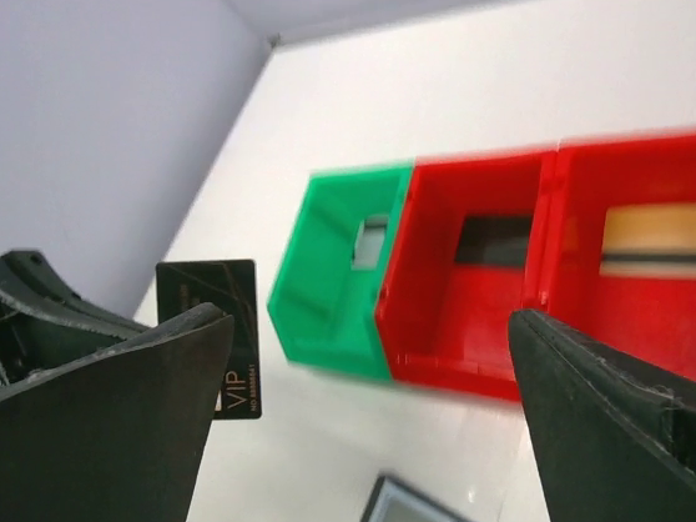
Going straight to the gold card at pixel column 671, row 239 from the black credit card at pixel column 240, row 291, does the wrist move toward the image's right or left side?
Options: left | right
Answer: right
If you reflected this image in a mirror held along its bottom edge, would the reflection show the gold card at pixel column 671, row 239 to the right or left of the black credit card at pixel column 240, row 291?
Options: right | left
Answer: right
